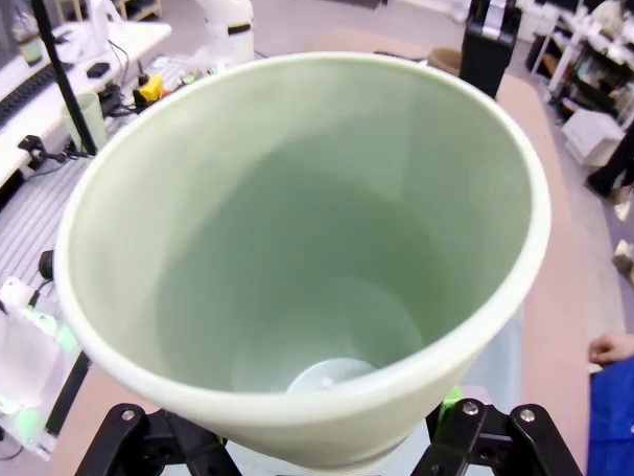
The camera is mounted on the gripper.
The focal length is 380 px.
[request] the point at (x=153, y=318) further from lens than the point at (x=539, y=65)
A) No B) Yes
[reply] A
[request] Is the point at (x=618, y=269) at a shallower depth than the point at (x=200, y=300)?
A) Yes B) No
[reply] B
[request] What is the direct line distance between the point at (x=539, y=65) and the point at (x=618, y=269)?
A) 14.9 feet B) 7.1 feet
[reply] B
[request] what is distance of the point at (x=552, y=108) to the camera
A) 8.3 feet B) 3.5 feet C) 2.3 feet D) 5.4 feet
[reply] A
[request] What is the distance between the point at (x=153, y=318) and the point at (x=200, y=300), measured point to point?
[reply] 0.1 feet
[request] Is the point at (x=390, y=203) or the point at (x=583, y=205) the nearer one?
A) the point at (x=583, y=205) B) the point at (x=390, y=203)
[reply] B
